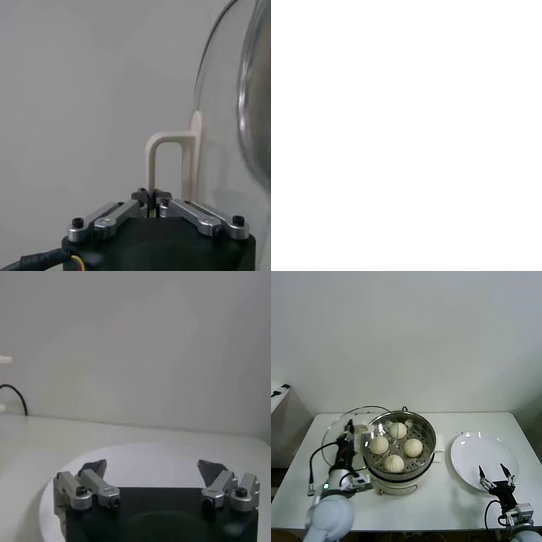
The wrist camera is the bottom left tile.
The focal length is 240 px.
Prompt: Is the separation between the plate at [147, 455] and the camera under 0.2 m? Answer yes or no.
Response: no

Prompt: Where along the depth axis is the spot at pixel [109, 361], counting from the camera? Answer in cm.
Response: 61.2

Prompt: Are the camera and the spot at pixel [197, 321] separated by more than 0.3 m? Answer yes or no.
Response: yes

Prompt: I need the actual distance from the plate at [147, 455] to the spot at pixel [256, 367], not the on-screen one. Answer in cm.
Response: 36.6

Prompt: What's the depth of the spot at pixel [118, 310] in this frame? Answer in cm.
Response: 57.8

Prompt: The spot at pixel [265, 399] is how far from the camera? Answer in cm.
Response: 61.0

